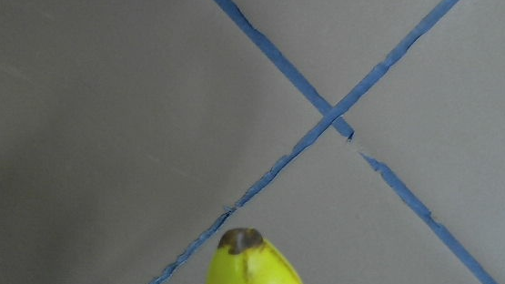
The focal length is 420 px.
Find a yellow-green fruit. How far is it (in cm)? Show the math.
Position in the image: (251, 278)
Edge pixels: (208, 270), (294, 270)
Apparent size = 294 - 208 = 86 px
True size: about 2.9 cm
Depth = focal length * true size / apparent size = 420 * 2.9 / 86 = 14.2 cm
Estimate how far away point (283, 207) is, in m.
0.343
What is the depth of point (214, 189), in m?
0.333
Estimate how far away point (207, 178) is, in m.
0.331
